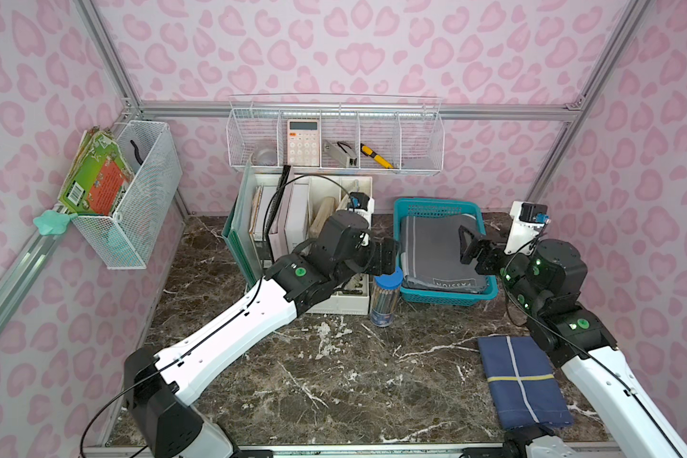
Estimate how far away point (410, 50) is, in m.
0.881
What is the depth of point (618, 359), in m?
0.473
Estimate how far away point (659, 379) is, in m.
0.772
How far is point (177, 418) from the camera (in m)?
0.413
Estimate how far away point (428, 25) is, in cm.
83.6
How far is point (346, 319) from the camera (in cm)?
97.7
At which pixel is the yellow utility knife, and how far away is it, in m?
(377, 157), 0.998 m
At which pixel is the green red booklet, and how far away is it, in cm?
(100, 171), 74.6 cm
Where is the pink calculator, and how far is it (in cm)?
(303, 134), 96.4 cm
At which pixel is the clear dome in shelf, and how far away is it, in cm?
(267, 157), 99.9 cm
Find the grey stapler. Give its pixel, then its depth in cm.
(339, 150), 101.1 cm
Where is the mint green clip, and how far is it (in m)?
(47, 223), 0.633 m
